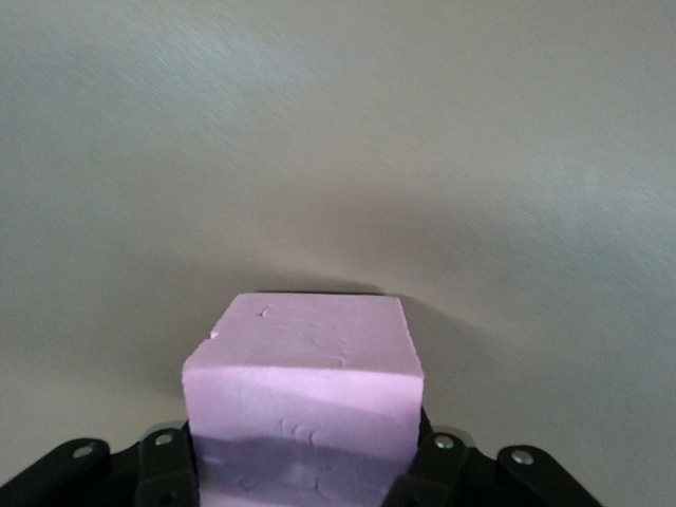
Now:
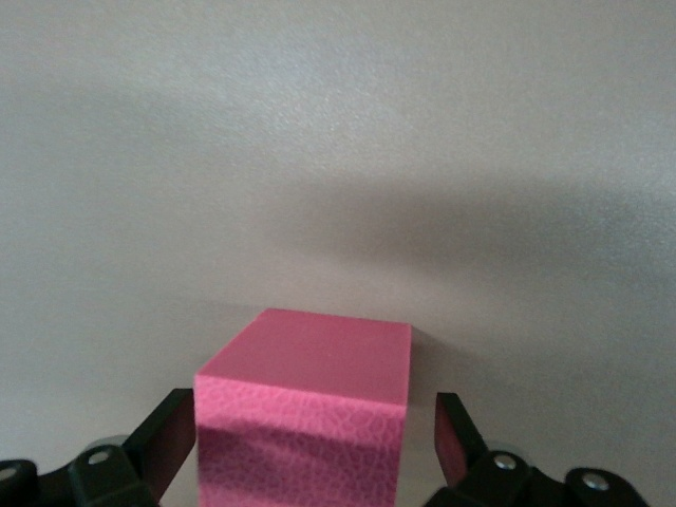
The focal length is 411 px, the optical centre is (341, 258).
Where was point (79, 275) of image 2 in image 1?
out of view
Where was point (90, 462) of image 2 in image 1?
on the gripper
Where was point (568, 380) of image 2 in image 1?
out of view
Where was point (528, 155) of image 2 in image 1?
out of view
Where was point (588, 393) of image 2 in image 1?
out of view
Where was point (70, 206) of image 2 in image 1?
out of view
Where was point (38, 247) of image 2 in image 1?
out of view
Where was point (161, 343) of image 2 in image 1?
out of view
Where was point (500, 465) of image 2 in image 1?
on the gripper
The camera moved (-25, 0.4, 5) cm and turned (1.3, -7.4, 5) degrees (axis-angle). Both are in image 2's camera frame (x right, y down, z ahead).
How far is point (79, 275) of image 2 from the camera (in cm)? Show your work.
In image 1: out of view, so can't triangulate
Depth by eye ≈ 18.3 cm
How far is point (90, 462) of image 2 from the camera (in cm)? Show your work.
In image 1: it moves with the camera, so can't triangulate
Depth by eye ≈ 10.2 cm
